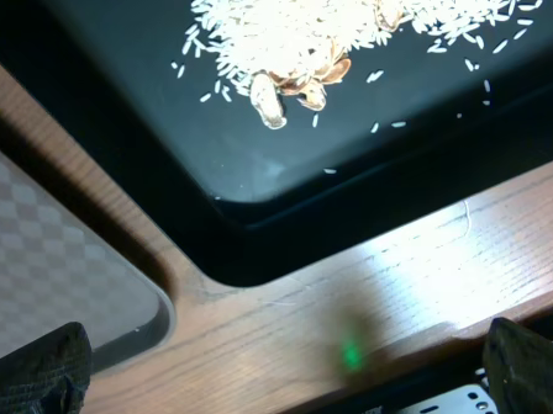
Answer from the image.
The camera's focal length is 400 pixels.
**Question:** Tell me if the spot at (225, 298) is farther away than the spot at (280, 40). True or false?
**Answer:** True

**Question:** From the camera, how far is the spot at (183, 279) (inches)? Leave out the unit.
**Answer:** 10.6

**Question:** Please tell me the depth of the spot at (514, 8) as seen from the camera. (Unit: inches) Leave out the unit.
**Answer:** 6.7

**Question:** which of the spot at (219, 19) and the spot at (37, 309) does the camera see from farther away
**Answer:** spot at (37, 309)

